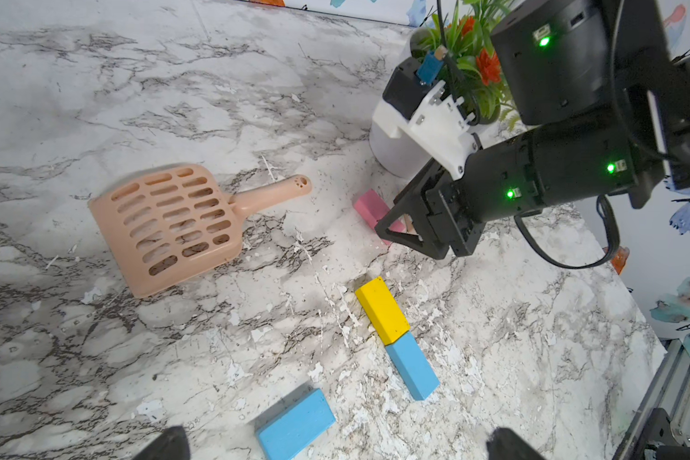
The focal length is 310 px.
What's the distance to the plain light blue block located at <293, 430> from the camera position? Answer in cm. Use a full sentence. The plain light blue block located at <293, 430> lies at roughly 23.9 centimetres from the camera.
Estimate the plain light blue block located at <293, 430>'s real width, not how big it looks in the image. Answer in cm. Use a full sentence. The span of the plain light blue block located at <293, 430> from edge to edge is 3.1 centimetres.
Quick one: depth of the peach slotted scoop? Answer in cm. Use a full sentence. The estimated depth of the peach slotted scoop from the camera is 24.5 centimetres.
